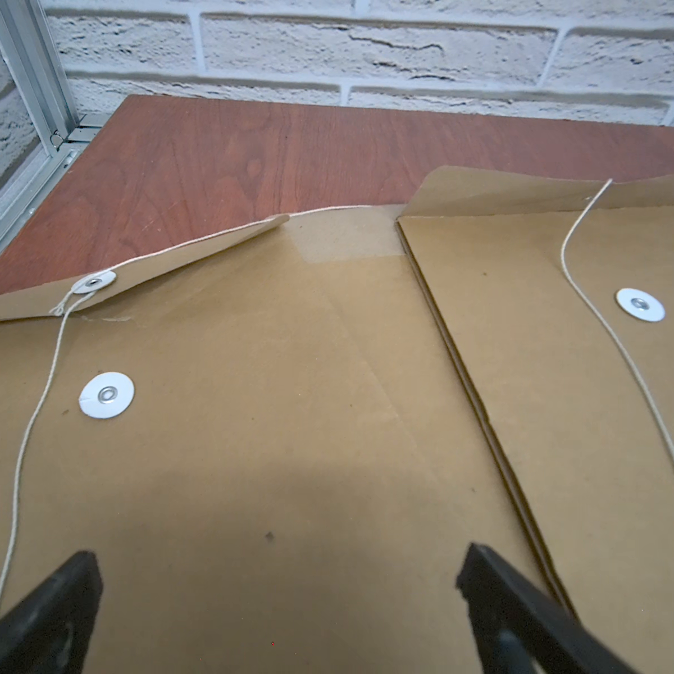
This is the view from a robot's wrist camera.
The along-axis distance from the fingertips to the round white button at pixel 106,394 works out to 9.0 cm.
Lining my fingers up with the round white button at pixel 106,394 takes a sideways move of 8.6 cm to the left.
